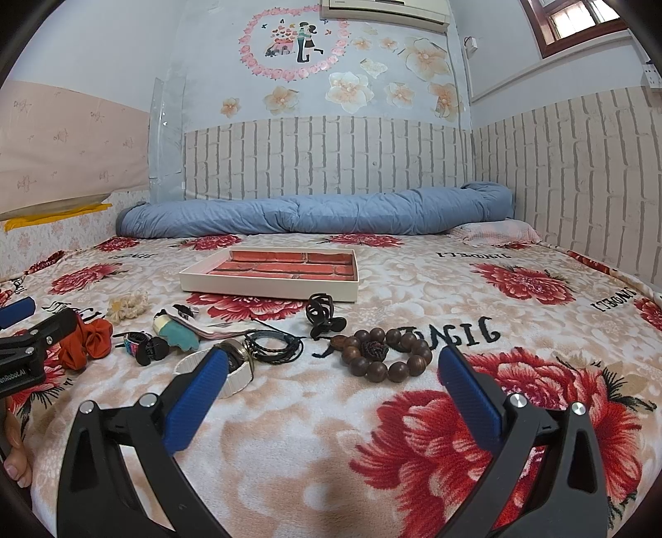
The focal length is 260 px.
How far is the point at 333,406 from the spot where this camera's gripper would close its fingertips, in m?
0.093

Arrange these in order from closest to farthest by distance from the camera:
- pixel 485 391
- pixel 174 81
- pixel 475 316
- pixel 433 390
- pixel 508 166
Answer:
pixel 485 391 → pixel 433 390 → pixel 475 316 → pixel 508 166 → pixel 174 81

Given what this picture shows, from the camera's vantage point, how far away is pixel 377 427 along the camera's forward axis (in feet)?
0.528

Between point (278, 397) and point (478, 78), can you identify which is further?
point (478, 78)

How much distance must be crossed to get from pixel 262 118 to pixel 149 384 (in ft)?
4.904

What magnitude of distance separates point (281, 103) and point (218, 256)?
1.158 m

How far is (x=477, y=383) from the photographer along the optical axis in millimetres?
74

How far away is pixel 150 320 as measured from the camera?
31.7 centimetres

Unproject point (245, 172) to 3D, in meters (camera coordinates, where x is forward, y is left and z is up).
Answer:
(1.359, 0.508, 0.583)

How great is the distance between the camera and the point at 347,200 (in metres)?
1.099

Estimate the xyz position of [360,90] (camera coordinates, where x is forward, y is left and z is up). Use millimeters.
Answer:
(1222, -168, 1068)

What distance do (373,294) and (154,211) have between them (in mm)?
1181

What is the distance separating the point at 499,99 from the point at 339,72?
3.086ft

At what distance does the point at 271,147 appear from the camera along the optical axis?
1.320 metres

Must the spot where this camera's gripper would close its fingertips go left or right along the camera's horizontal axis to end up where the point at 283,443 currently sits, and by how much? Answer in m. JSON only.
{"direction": "left", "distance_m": 0.034}

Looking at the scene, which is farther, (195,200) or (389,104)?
(389,104)

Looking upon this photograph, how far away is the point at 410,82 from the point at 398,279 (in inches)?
55.68

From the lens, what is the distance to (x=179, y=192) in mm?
1353

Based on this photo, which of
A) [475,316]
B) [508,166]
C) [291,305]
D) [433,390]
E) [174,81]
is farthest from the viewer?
[174,81]

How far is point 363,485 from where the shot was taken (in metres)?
0.111

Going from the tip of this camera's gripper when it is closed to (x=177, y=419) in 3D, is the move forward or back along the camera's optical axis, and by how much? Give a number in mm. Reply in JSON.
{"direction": "back", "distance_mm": 70}

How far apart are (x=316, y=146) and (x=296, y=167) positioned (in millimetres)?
169

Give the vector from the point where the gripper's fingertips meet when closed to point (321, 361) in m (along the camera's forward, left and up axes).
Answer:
(0.129, 0.012, -0.059)

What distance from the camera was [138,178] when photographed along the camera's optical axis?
1.126 meters

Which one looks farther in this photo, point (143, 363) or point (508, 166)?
point (508, 166)

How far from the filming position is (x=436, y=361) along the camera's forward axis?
0.776 feet

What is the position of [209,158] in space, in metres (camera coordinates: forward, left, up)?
(1.320, 0.748, 0.692)
